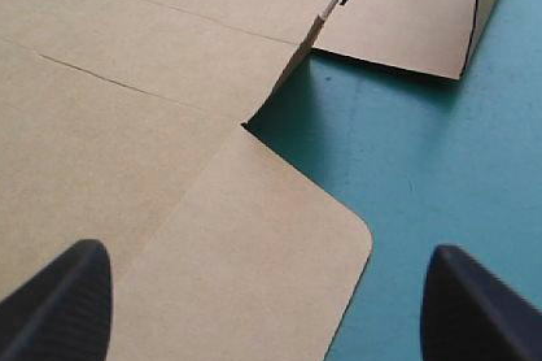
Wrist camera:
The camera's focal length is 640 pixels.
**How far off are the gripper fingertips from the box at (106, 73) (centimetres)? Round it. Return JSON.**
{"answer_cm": 32}

